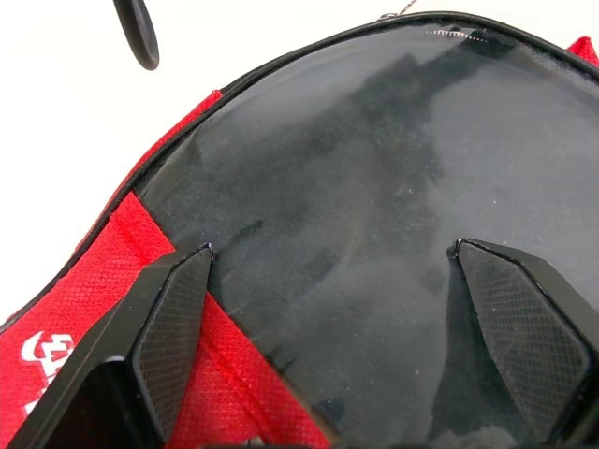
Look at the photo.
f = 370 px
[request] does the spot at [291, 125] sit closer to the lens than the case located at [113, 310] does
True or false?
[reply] False
